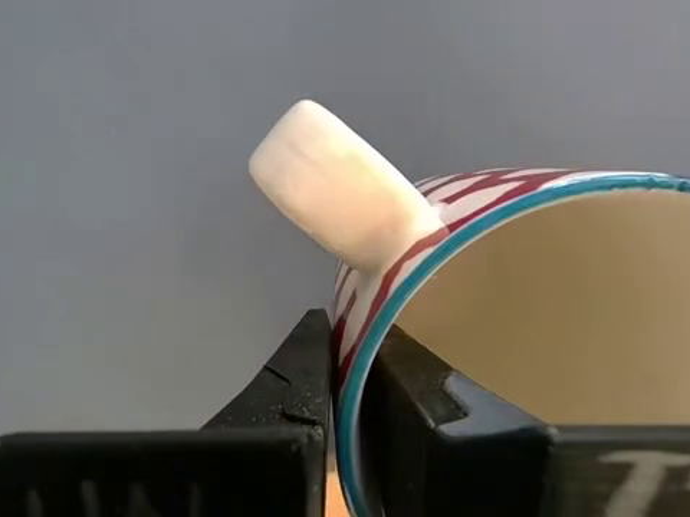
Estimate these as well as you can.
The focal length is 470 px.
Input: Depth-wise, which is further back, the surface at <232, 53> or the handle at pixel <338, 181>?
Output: surface at <232, 53>
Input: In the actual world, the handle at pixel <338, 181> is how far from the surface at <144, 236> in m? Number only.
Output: 0.156
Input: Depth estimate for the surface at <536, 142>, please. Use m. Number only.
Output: 0.222
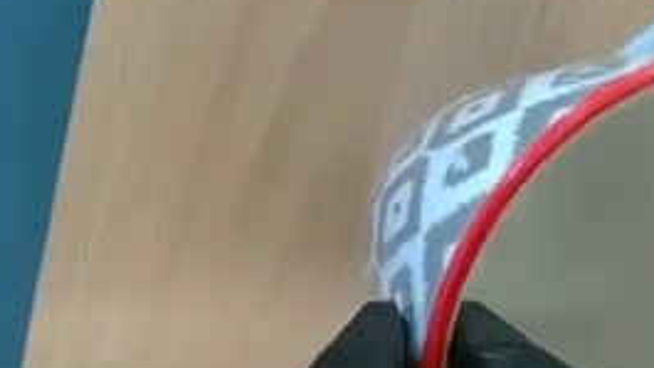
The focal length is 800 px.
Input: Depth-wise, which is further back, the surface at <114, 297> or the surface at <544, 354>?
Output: surface at <114, 297>
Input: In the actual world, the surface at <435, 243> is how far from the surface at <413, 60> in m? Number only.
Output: 0.100
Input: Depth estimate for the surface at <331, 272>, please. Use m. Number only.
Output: 0.200
